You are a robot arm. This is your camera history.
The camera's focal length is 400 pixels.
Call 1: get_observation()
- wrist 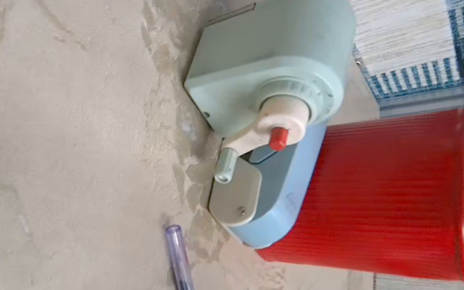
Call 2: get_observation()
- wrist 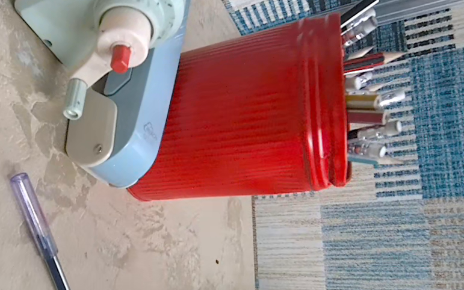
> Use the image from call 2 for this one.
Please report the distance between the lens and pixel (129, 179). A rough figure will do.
Around 241 mm
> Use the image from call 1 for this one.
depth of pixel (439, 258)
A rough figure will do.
Around 277 mm
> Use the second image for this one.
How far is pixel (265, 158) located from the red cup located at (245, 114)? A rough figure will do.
Around 27 mm
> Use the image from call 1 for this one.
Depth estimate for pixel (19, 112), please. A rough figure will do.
Around 161 mm
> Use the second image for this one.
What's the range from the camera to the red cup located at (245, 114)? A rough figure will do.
Around 259 mm
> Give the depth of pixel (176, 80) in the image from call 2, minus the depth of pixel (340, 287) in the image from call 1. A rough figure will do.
-262 mm
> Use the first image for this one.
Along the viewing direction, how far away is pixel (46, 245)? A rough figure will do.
Around 163 mm
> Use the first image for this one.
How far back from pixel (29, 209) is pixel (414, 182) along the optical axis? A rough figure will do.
Around 123 mm
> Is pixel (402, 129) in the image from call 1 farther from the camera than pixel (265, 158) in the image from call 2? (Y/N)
Y
